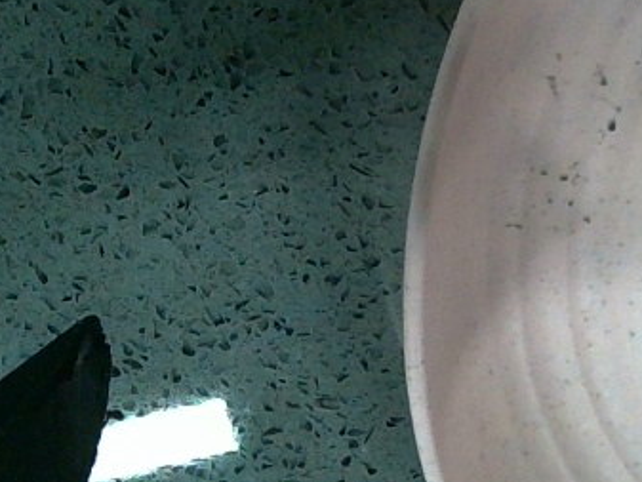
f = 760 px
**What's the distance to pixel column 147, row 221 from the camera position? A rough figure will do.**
0.13 m.

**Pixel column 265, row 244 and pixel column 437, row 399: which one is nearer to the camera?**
Pixel column 437, row 399.

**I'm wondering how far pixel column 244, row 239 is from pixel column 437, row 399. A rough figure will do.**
0.04 m.

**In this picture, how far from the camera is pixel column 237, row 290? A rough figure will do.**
0.13 m.

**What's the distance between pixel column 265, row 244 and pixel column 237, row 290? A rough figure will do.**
0.01 m.

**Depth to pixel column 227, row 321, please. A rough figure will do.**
0.14 m.

